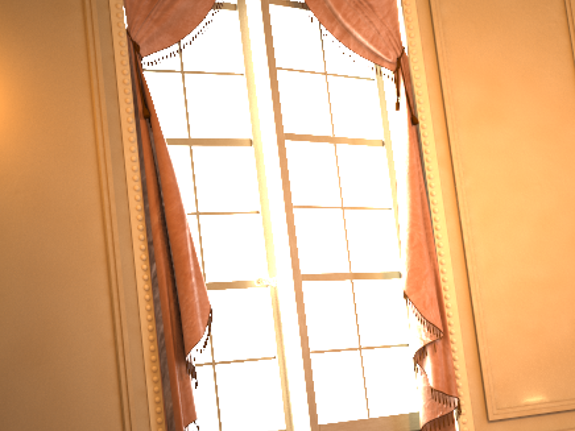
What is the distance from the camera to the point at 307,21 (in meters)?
5.34

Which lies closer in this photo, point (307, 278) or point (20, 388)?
point (20, 388)

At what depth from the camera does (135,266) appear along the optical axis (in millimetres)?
4526

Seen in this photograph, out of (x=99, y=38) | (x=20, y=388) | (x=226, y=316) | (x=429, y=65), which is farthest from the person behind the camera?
(x=429, y=65)

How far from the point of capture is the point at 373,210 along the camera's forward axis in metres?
5.31

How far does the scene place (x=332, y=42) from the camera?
522 cm

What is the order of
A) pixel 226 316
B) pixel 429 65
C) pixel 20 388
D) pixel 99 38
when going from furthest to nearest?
1. pixel 429 65
2. pixel 226 316
3. pixel 99 38
4. pixel 20 388

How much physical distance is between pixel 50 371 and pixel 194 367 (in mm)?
561

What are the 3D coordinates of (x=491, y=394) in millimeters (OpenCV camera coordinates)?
(885, 782, 5019)

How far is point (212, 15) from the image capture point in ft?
16.4

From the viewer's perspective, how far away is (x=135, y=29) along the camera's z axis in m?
4.77

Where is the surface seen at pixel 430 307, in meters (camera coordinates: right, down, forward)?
(0.61, 0.39, 4.96)

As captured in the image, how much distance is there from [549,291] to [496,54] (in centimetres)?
113

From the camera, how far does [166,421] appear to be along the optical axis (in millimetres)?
4466

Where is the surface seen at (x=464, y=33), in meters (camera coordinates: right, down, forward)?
(0.82, -0.84, 5.36)

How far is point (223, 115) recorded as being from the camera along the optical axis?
5135 mm

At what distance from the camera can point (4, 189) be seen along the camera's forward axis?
13.9 feet

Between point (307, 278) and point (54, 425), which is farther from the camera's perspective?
point (307, 278)

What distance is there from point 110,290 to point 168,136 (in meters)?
0.85

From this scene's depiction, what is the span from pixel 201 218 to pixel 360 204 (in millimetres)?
750

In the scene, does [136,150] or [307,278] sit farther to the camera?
[307,278]

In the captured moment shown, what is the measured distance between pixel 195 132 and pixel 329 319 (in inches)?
38.6

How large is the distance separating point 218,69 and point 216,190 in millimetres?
546
